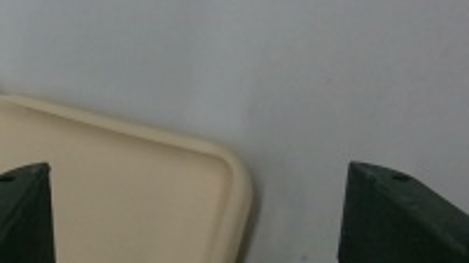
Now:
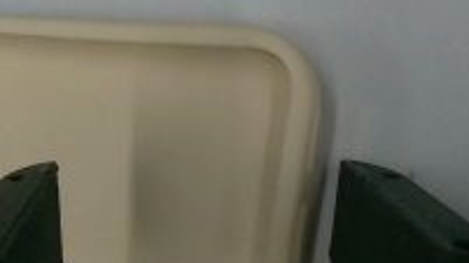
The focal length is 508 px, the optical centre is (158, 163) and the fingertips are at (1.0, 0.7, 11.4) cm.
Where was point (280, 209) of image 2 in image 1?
out of view
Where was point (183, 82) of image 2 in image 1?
[163, 170]
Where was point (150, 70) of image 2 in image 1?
[143, 158]
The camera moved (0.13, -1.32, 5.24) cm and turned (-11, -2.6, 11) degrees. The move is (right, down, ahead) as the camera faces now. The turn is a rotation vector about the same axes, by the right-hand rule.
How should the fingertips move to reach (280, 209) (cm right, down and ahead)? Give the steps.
In image 1: out of view, so can't triangulate
Estimated depth ≈ 11.2 cm
Right of the camera = (x − centre x) × depth / focal length = (280 − 158) × 11.2 / 508 = 2.7 cm
Down from the camera = (y − centre y) × depth / focal length = (209 − 163) × 11.2 / 508 = 1.0 cm
From the fingertips = (right, down, depth) − fingertips = (2.7, 1.0, 11.2) − (1.0, 0.7, 11.4) = (1.7, 0.3, -0.2) cm
Would the fingertips close on that exact spot? yes
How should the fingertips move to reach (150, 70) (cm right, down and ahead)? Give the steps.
In image 1: (143, 158)
Lens distortion: small
With the camera's turn undone = (143, 158) rotated by (11, 2.6, -11) degrees = (156, 60)
Disparity in y = 60 − 70 = -10 px
Pixels from centre = 60 − 163 = -103 px
Depth = (focal length × move down − pixels from centre × move ahead) / disparity = (508 × (-1.32) − (-103) × 5.24) / (-10) = (-670.56 − (-539.72)) / (-10) = -130.84 / (-10) = 13.1 cm
Right of the camera = (x − centre x) × depth / focal length = (150 − 158) × 13.1 / 508 = -0.2 cm
Down from the camera = (y − centre y) × depth / focal length = (70 − 163) × 13.1 / 508 = -2.4 cm
From the fingertips = (right, down, depth) − fingertips = (-0.2, -2.4, 13.1) − (1.0, 0.7, 11.4) = (-1.2, -3.1, 1.7) cm
Would the fingertips close on that exact spot? no
